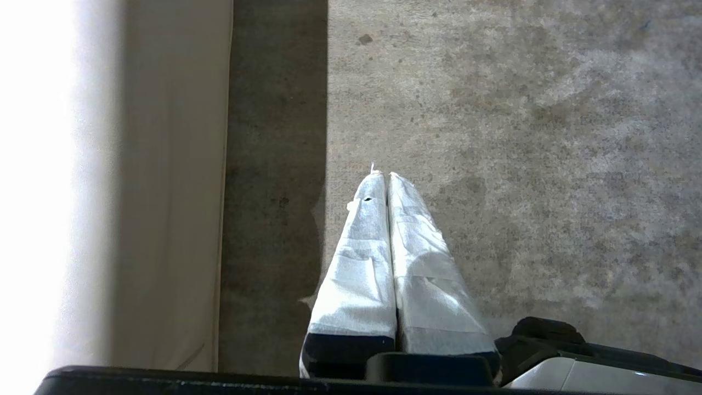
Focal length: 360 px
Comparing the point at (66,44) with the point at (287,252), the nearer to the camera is the point at (66,44).
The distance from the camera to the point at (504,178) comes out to sixty-four centimetres.
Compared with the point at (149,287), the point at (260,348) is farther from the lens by thirty-five centimetres.
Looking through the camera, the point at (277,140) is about sixty-three centimetres away.
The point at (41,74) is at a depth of nineteen centimetres.
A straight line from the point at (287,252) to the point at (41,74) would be forty-five centimetres long.
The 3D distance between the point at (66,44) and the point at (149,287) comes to sixteen centimetres.
